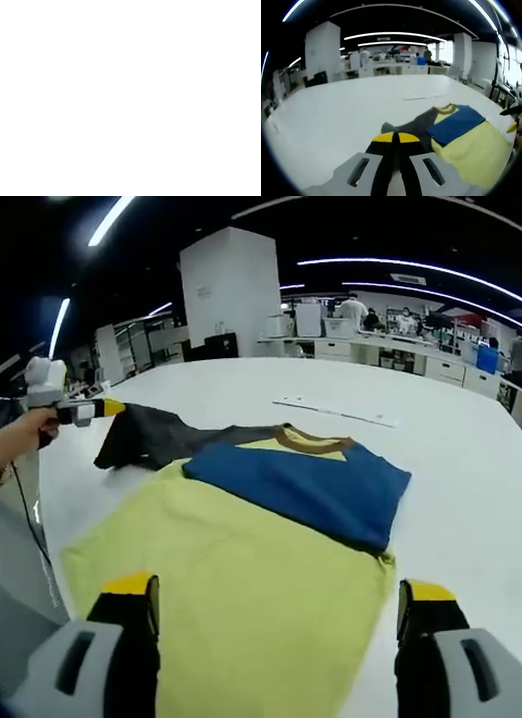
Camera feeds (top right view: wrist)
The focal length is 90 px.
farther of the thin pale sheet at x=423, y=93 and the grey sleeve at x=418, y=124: the thin pale sheet
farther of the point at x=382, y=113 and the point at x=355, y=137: the point at x=382, y=113
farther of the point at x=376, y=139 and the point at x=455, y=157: the point at x=455, y=157
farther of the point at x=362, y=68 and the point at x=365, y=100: the point at x=362, y=68
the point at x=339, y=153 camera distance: 163 mm
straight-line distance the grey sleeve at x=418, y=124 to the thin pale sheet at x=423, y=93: 286 mm
